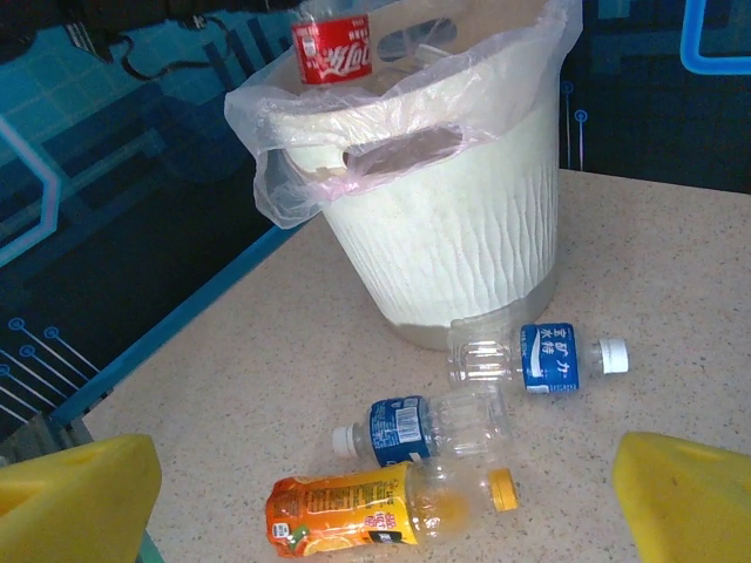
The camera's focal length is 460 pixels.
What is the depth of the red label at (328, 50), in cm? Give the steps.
True size ≈ 5.4 cm
Edge pixels: (297, 55), (368, 45)
Size in pixels = √((368 − 297)² + (55 − 45)²) = 72 px
Distance from the camera = focal length × true size ÷ size in pixels = 460 × 5.4 ÷ 72 = 34.5 cm
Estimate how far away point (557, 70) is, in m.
0.338
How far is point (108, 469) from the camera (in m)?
0.078
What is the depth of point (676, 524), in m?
0.075
